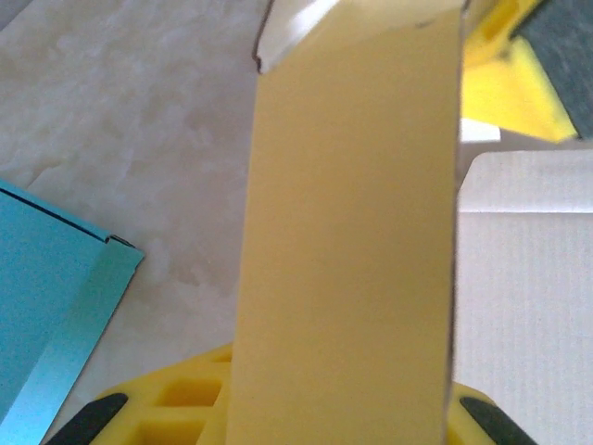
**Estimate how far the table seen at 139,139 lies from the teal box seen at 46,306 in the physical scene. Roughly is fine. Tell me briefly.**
Estimated: 12 cm.

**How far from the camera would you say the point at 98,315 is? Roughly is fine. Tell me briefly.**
20 cm or so.

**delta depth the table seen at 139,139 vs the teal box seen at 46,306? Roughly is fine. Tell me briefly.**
About 6 cm further away.

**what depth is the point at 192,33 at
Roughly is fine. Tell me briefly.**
The point at 192,33 sits about 26 cm away.

